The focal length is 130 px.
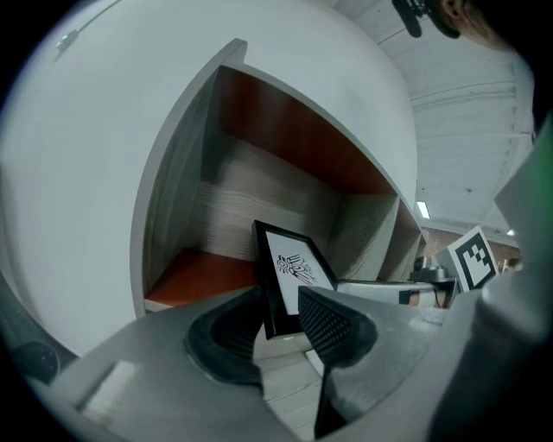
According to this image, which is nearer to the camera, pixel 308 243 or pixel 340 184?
pixel 308 243

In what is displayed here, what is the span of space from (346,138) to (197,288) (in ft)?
0.738

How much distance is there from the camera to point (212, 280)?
0.452 ft

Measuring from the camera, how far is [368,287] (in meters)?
0.107

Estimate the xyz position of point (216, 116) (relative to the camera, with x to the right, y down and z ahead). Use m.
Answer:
(-0.076, -0.131, 0.127)

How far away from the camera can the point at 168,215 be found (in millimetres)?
102

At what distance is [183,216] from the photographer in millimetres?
150

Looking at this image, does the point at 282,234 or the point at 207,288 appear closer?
the point at 207,288

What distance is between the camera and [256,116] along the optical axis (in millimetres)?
126

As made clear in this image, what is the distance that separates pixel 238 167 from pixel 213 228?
107 millimetres

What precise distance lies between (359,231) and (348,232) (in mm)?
28

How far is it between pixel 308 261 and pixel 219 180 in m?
0.176

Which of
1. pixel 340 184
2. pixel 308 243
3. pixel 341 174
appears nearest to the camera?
pixel 308 243

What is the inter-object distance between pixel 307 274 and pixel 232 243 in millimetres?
136

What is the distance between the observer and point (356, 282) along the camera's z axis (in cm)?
12.2

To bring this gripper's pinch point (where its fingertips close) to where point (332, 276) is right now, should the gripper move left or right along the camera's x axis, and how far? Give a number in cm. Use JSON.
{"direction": "right", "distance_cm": 5.9}

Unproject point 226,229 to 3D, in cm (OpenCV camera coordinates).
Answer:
(-8.4, 1.2, 20.6)

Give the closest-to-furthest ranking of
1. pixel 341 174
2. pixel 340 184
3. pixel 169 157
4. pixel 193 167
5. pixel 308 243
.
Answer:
pixel 169 157 < pixel 193 167 < pixel 308 243 < pixel 341 174 < pixel 340 184

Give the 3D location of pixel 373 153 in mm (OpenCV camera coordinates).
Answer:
(304, -219, 329)

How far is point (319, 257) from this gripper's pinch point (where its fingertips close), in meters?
0.073

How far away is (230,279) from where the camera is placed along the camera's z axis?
0.156m

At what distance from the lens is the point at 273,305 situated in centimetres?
10.1

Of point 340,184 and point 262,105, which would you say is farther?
point 340,184

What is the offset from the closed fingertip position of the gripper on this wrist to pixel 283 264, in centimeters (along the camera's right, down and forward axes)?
(-0.2, -0.8, 2.4)

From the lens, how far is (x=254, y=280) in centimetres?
17.7

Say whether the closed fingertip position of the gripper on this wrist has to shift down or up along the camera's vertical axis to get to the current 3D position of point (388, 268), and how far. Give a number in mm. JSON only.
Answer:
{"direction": "down", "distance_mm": 115}

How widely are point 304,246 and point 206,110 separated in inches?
7.62
